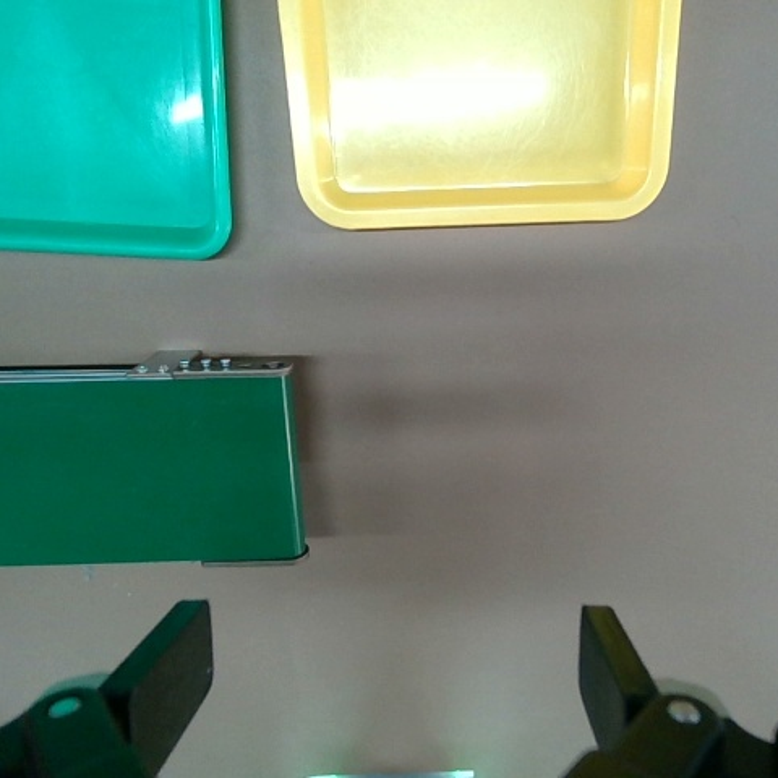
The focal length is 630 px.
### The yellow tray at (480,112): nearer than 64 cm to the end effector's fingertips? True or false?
true

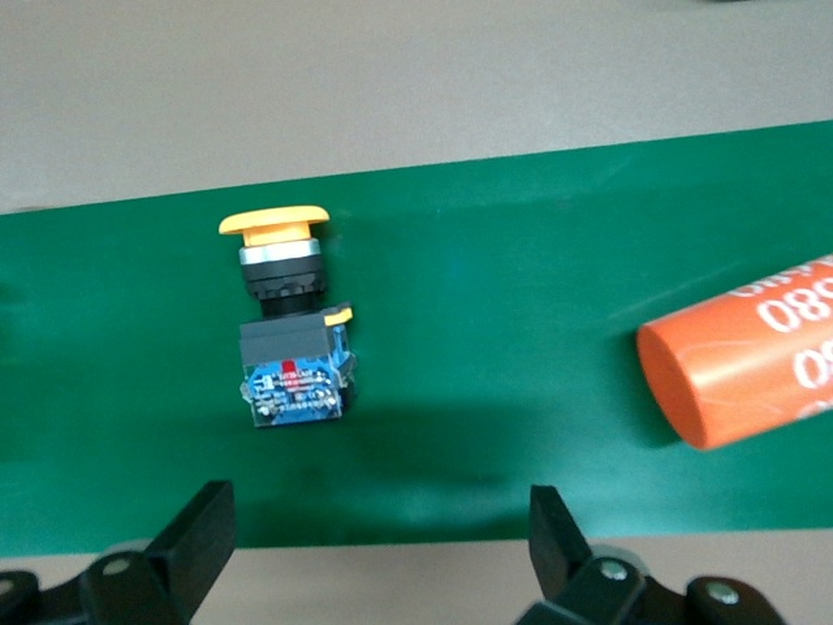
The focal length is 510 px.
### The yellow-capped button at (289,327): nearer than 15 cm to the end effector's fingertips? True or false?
true

